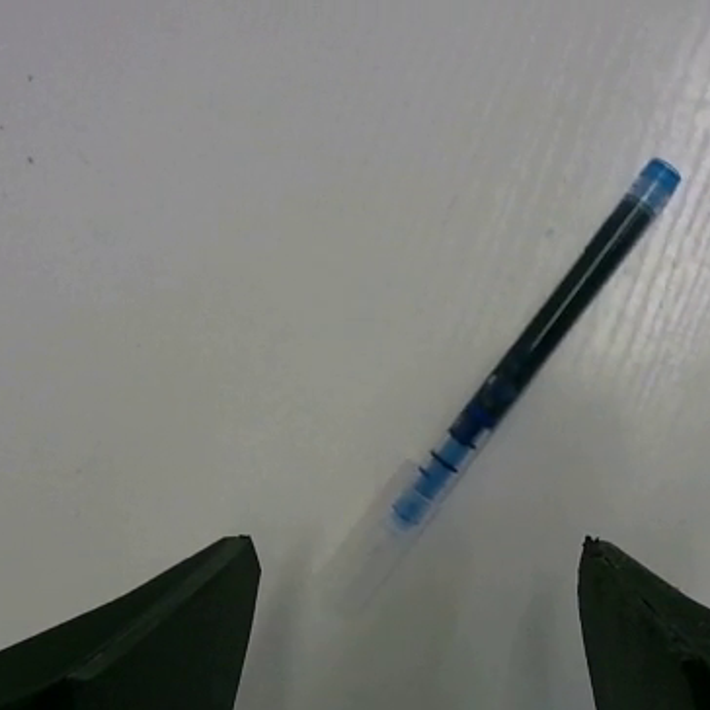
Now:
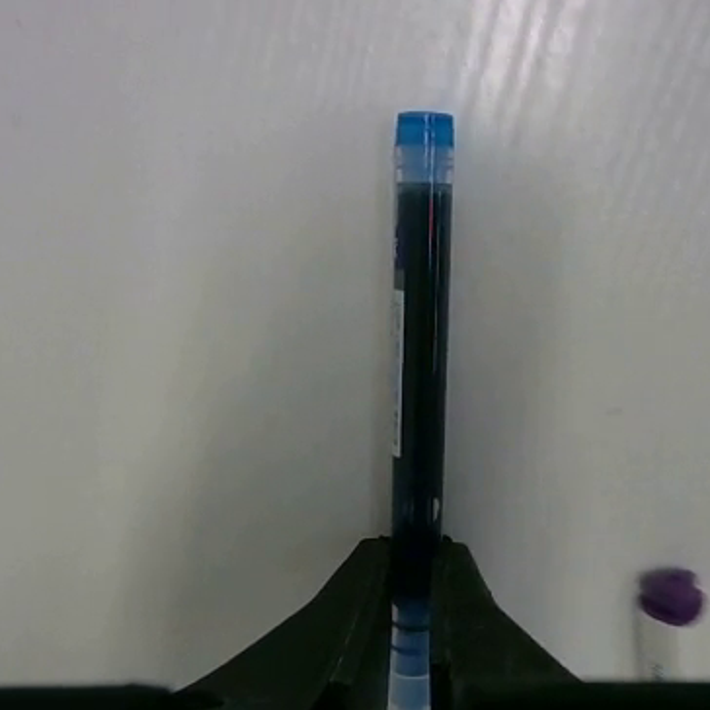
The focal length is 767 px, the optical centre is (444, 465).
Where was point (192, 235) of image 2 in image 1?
[665, 317]
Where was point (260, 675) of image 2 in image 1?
on the gripper
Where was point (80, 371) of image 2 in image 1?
[569, 407]
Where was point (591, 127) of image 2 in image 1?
out of view
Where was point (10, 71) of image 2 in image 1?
[564, 212]
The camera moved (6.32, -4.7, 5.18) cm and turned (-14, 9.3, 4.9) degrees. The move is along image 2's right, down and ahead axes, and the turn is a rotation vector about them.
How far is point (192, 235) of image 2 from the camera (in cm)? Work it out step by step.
Match in image 1: (665, 317)
Lens distortion: small
Without the rotation = (665, 317) rotated by (14, -9.3, -4.9) degrees = (525, 103)
Shift in x = 525 - 192 = 333 px
Pixels from centre = 525 - 444 = 81 px
Depth = (focal length · move right - pixels from centre · move ahead) / shift = (767 · 6.32 - 81 · 5.18) / 333 = (4847.44 - 419.58) / 333 = 4427.86 / 333 = 13.3 cm
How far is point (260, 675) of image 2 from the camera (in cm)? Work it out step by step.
Match in image 1: it moves with the camera, so can't triangulate
Depth by eye ≈ 8.2 cm
